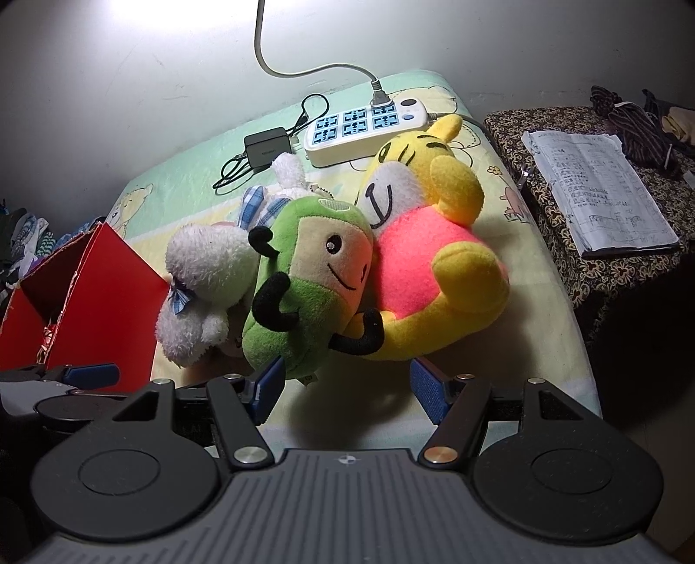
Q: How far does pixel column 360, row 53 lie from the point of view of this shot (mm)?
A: Approximately 510 mm.
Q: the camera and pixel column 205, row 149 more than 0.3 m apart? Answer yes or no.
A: yes
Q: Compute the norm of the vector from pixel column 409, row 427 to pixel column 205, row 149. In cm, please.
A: Close to 64.9 cm.
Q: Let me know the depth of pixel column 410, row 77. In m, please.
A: Roughly 0.519 m.
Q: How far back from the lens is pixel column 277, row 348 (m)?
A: About 0.182 m from the camera.
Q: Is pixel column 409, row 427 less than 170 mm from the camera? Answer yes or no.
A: no
